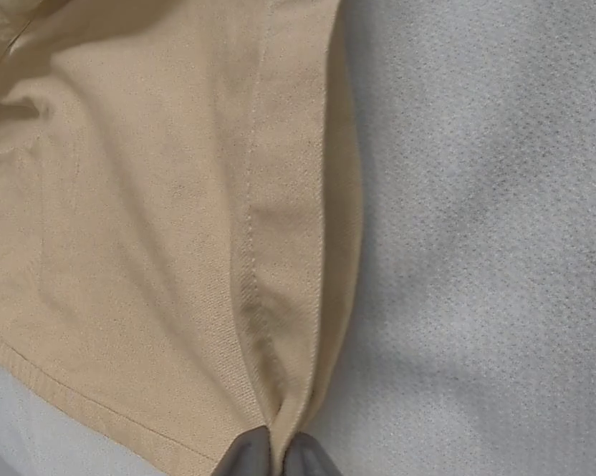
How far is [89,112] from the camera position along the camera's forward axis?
0.17 meters

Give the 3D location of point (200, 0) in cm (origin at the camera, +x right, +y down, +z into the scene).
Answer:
(-4.0, -10.0, 13.7)

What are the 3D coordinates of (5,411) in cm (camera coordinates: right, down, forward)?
(-26.0, 15.6, 25.5)

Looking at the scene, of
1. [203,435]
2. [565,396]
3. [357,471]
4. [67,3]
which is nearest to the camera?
[565,396]

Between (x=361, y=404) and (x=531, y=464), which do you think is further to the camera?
(x=361, y=404)

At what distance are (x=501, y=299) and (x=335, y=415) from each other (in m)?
0.06

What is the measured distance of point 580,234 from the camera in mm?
74

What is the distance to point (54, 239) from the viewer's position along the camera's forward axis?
184 millimetres

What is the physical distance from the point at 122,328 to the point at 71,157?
9.9 cm

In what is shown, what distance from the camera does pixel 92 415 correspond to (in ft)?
0.51

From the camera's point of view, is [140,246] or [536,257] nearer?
[536,257]

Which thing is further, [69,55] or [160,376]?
[69,55]

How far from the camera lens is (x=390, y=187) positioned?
0.10 m

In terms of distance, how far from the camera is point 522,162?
8.2 centimetres

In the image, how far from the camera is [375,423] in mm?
97

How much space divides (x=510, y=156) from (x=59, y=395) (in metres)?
0.23

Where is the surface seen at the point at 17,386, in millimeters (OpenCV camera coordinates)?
(-221, 119, 235)

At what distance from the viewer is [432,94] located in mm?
93

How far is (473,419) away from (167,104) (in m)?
0.15

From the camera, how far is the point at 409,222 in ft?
0.31

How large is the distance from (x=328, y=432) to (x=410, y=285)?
51 mm

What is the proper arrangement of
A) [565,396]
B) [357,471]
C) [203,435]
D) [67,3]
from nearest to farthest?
[565,396], [357,471], [203,435], [67,3]

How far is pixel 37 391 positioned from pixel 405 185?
224mm
